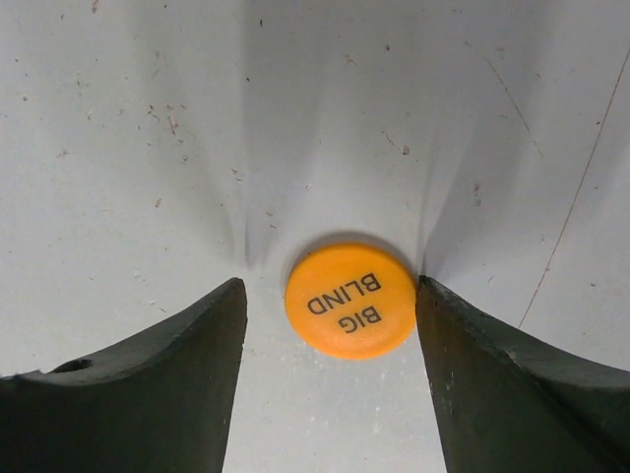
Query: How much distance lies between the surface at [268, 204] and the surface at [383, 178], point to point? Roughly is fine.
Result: around 4 centimetres
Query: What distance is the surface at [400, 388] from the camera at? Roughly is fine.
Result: around 17 centimetres
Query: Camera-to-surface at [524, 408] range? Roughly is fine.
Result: around 6 centimetres
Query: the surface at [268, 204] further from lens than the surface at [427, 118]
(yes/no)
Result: yes
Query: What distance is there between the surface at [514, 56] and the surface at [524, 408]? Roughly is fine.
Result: around 9 centimetres
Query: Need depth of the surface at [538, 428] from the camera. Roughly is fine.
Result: around 6 centimetres
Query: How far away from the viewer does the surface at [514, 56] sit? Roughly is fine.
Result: around 11 centimetres
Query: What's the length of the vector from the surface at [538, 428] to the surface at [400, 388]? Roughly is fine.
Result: around 12 centimetres
